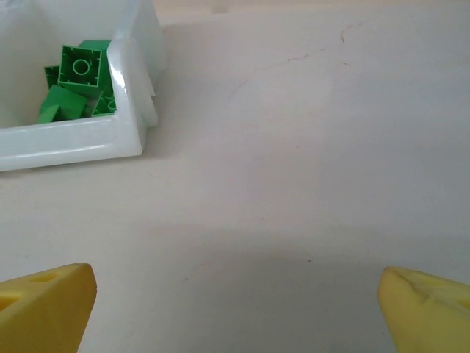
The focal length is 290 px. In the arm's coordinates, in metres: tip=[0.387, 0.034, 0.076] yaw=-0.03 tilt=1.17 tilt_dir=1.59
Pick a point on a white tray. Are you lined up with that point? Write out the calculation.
White tray: at (70, 141)
Where the gripper would land if lowered vertically: (251, 325)
Gap right in the picture ≈ -0.122 m
Gap up in the picture ≈ 0.114 m
Picture right, in the arm's axes = (cos(yaw), sin(yaw)) = (cos(-0.03), sin(-0.03)) = (1.000, -0.030)
Picture up, in the arm's axes = (-sin(yaw), cos(yaw)) = (0.030, 1.000)
Move = gap right × picture right + gap up × picture up = -0.122 × (1.000, -0.030) + 0.114 × (0.030, 1.000) = (-0.119, 0.118) m
New position = tip + move = (0.387, 0.034) + (-0.119, 0.118) = (0.268, 0.152) m
Distance to move = √((-0.119)² + 0.118²) = 0.168 m
Lined up (within 0.02 m)? 0.168 ≥ 0.02, so no
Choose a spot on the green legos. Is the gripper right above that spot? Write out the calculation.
Green legos: at (77, 70)
Where the gripper would land if lowered vertically: (251, 325)
Gap right in the picture ≈ -0.142 m
Gap up in the picture ≈ 0.195 m
Picture right, in the arm's axes = (cos(yaw), sin(yaw)) = (cos(-0.03), sin(-0.03)) = (1.000, -0.030)
Picture up, in the arm's axes = (-sin(yaw), cos(yaw)) = (0.030, 1.000)
Move = gap right × picture right + gap up × picture up = -0.142 × (1.000, -0.030) + 0.195 × (0.030, 1.000) = (-0.136, 0.199) m
New position = tip + move = (0.387, 0.034) + (-0.136, 0.199) = (0.251, 0.233) m
Distance to move = √((-0.136)² + 0.199²) = 0.241 m
Lined up (within 0.02 m)? 0.241 ≥ 0.02, so no
